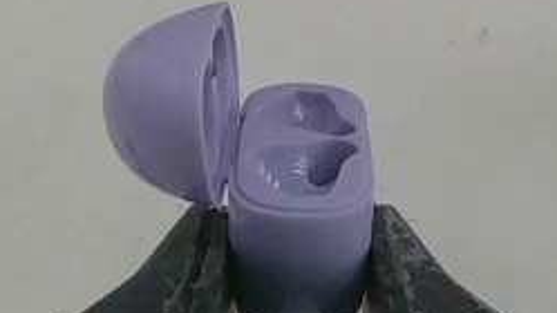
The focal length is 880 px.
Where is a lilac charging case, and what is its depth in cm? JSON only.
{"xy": [291, 157], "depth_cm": 12.5}
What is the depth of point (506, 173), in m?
0.430
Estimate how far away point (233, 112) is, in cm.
13.4
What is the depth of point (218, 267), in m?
0.113
